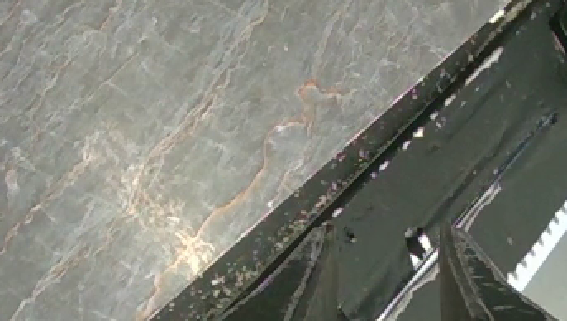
Looking at this photo, what's the depth of point 184,67?
1) 59.6 cm 2) 36.3 cm
2
Report the depth value at point 311,258.
1) 24.8 cm 2) 49.4 cm 3) 12.5 cm
3
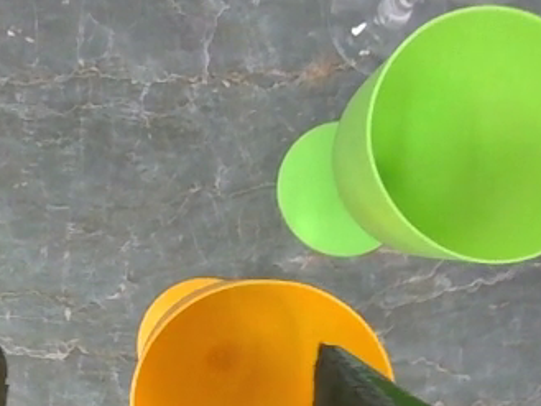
Looking at this photo, what's the depth of point 480,301?
1) 26.6 cm 2) 41.8 cm
2
Report the depth value at point 4,25.
1) 15.8 cm 2) 24.5 cm 3) 37.8 cm 4) 58.5 cm
3
